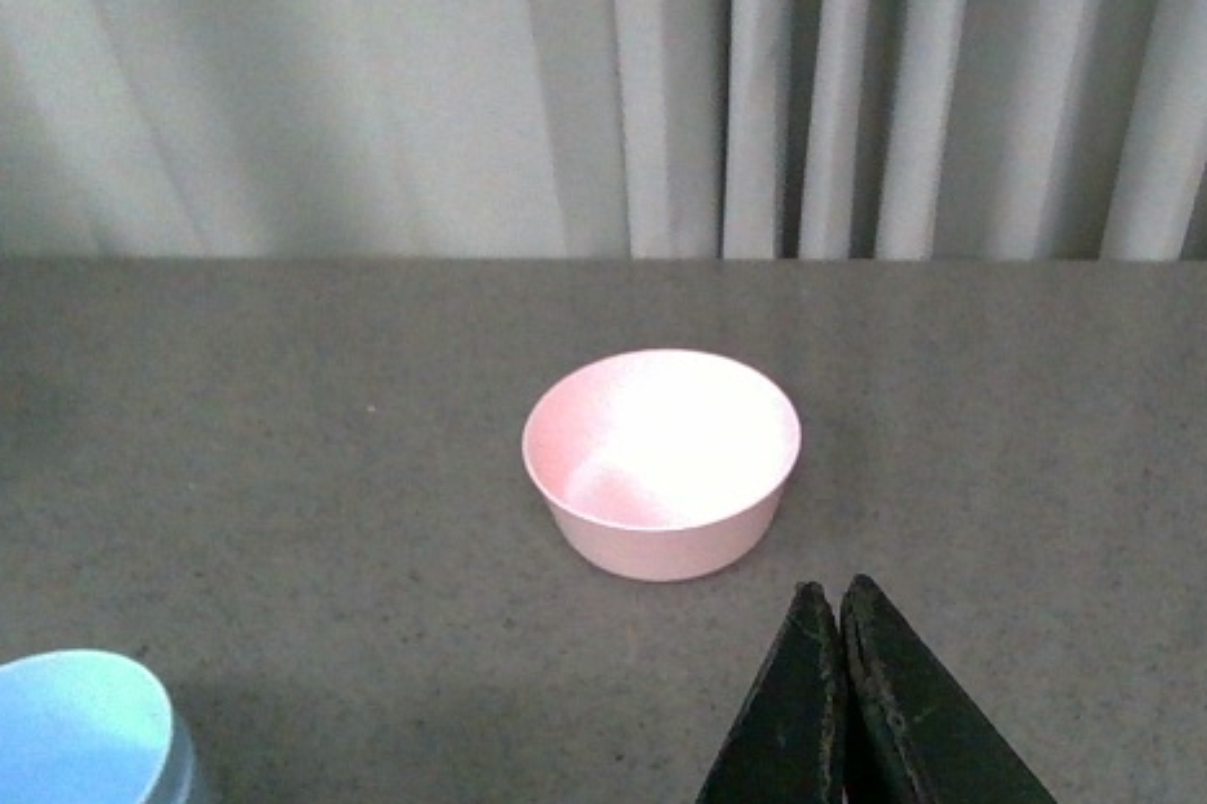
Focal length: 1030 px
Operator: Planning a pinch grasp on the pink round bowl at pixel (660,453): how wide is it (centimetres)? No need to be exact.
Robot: 12 cm.
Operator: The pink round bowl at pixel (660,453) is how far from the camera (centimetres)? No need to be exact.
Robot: 50 cm.
